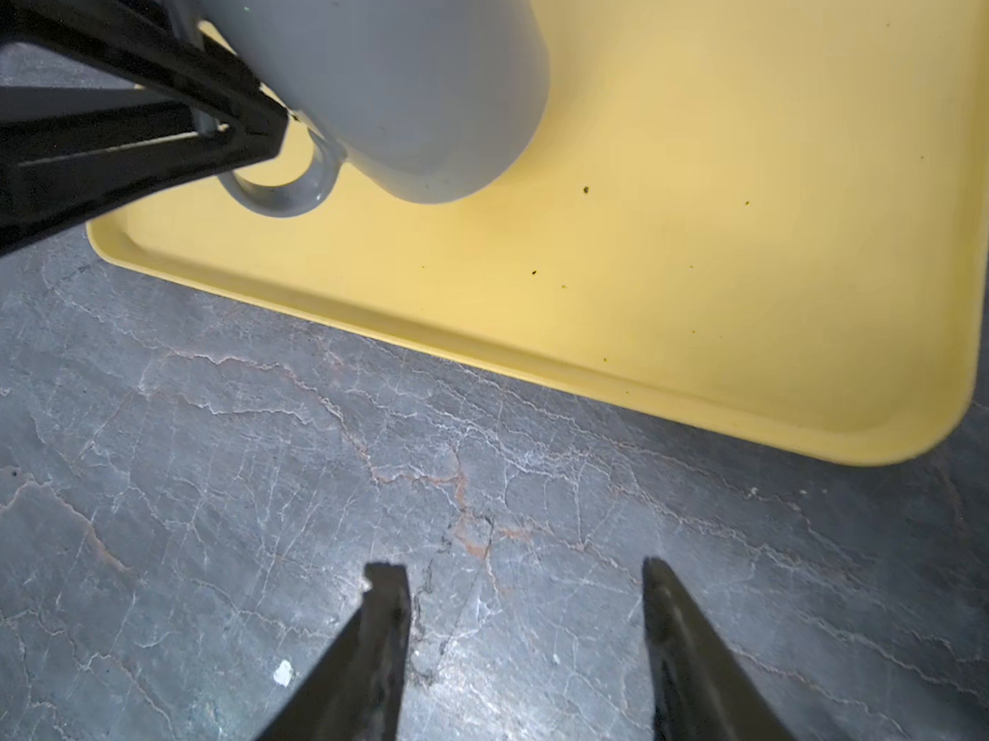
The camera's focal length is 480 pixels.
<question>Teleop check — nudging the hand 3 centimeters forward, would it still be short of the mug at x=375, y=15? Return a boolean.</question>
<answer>true</answer>
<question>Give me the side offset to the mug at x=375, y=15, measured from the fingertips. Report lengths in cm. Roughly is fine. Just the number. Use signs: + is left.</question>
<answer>3</answer>
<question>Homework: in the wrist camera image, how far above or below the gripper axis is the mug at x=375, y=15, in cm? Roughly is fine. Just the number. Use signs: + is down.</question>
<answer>-10</answer>
